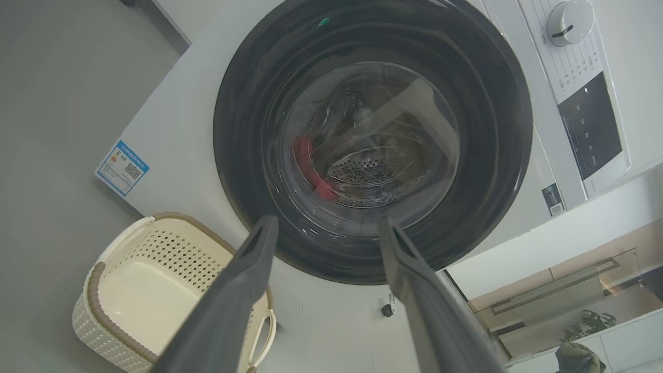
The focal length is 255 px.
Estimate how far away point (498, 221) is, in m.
0.362
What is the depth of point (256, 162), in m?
0.381
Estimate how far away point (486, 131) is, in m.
0.330
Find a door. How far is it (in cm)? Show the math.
Position in the image: (244, 130)
Opposite edges: (213, 142), (531, 142)
Size in the image = 531 - 213 = 318 px
Physical size: about 41.9 cm
Distance from the camera = focal length * physical size / size in the image = 255 * 41.9 / 318 = 33.6 cm
